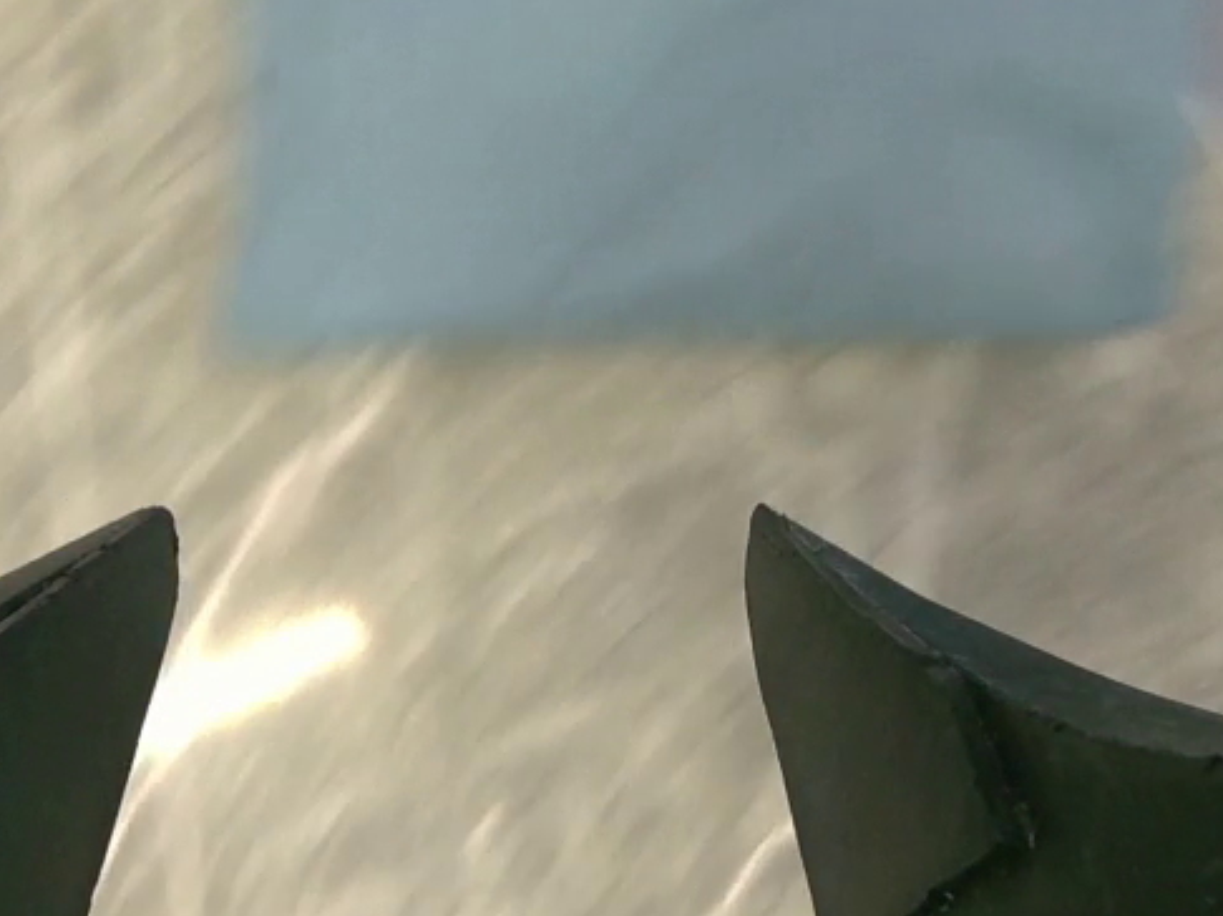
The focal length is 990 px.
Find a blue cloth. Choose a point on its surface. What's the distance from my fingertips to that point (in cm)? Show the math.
Where the fingertips would meet: at (455, 538), depth ≈ 14.9 cm
Blue cloth: at (602, 79), depth ≈ 32.8 cm
Ahead = object depth − fingertip depth = 32.8 − 14.9 = 17.9 cm
Right of the fingertips ≈ 4.2 cm
Down from the fingertips ≈ -13.0 cm
Straight-line distance = √(ahead² + right² + down²) = √(17.9² + 4.2² + (-13.0)²) = 22.5 cm
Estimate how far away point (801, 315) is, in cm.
31.0
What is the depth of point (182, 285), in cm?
33.0
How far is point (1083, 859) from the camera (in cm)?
6.3
